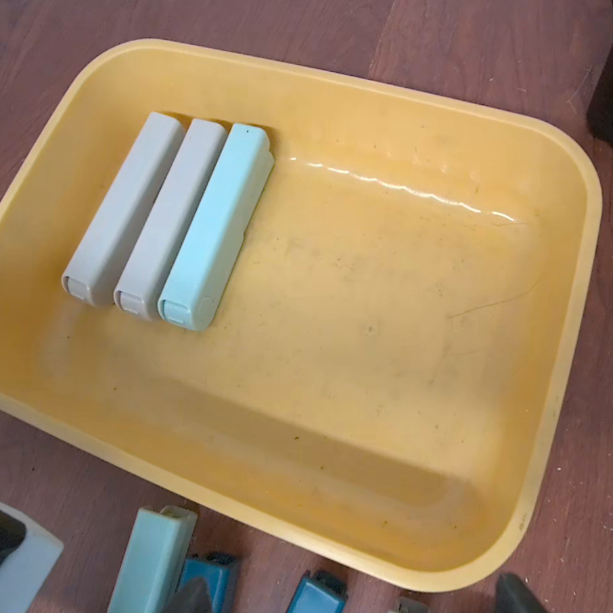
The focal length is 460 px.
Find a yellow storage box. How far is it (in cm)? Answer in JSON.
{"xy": [361, 339], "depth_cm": 31.1}
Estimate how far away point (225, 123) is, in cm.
35.3
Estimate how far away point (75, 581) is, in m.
0.286
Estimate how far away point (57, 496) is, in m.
0.302
